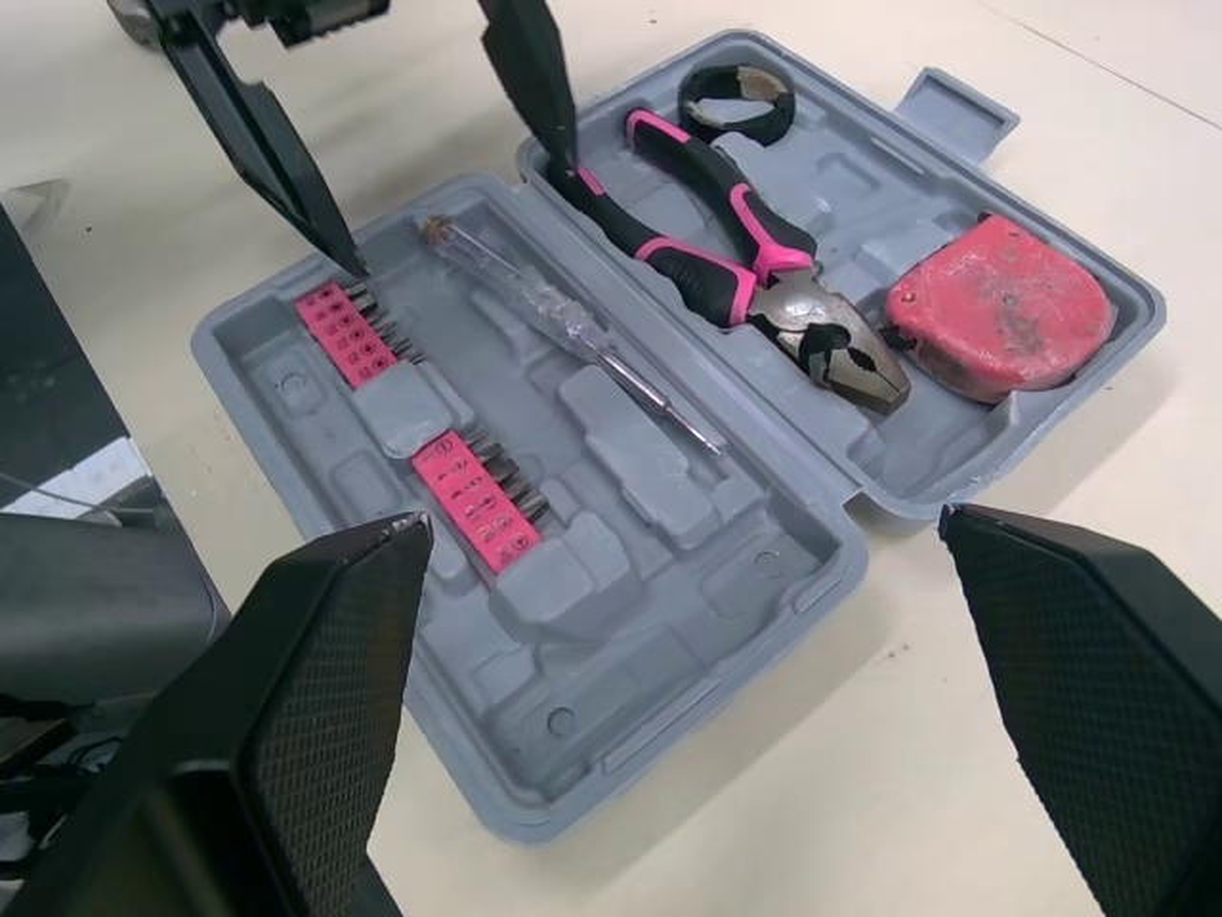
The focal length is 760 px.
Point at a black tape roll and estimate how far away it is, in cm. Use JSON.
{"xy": [736, 81], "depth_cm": 30.4}
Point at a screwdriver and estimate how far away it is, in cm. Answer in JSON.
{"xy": [554, 314], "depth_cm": 24.8}
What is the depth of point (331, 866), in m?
0.068
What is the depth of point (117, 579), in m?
0.365
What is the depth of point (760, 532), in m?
0.212
